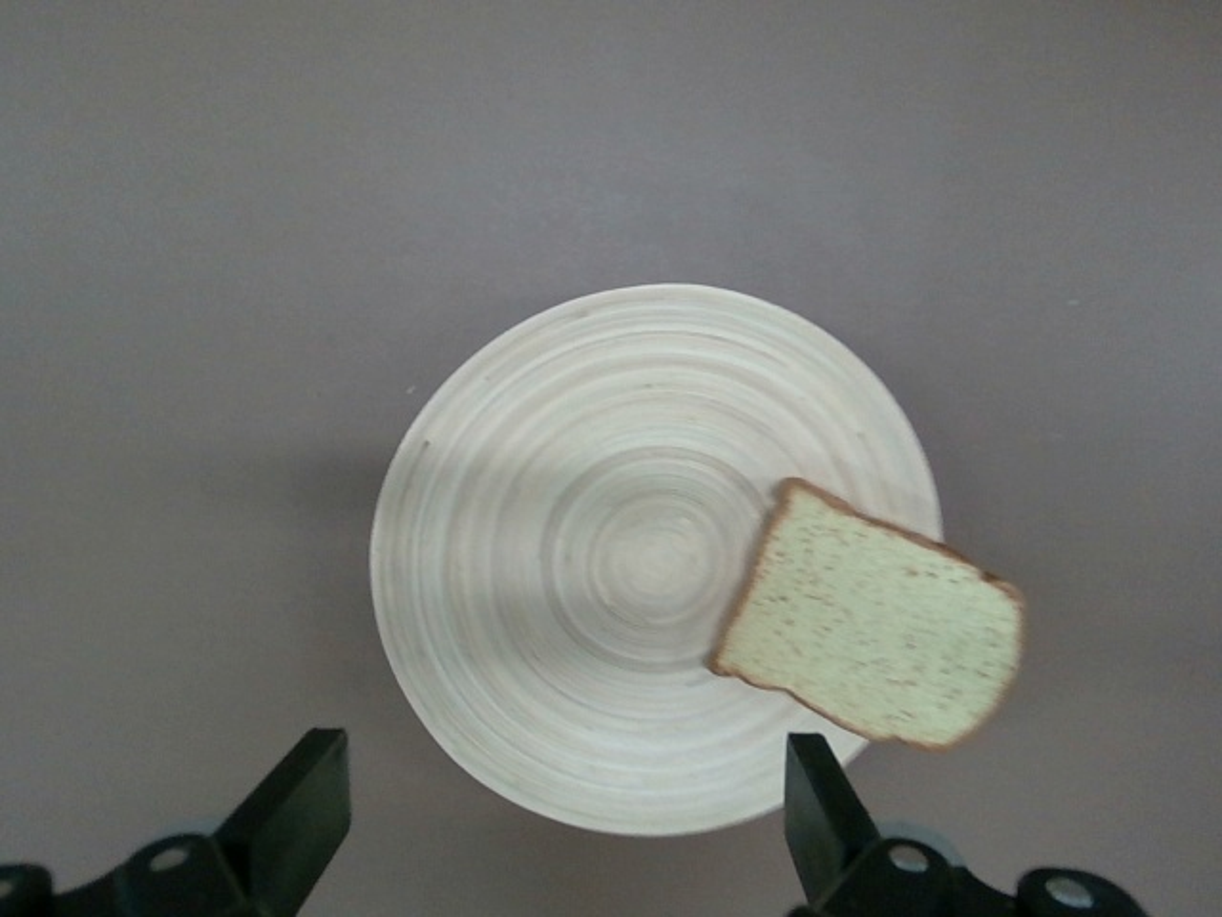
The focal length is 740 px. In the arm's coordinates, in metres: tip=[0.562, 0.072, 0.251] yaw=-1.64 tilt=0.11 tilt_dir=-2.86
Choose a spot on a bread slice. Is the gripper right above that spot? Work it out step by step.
Bread slice: at (875, 642)
Where the gripper would land: (580, 495)
Error right in the image ≈ 0.153 m
Error up in the image ≈ -0.075 m
Image right, in the arm's axes = (cos(yaw), sin(yaw)) = (cos(-1.64), sin(-1.64)) = (-0.069, -0.998)
Image up, in the arm's axes = (-sin(yaw), cos(yaw)) = (0.998, -0.069)
Move = error right · image right + error up · image up = 0.153 · (-0.069, -0.998) + (-0.075) · (0.998, -0.069) = (-0.085, -0.148) m
New position = tip + move = (0.562, 0.072) + (-0.085, -0.148) = (0.477, -0.076) m
Length of the move = √((-0.085)² + (-0.148)²) = 0.171 m
Lined up (within 0.02 m)? 0.171 ≥ 0.02, so no
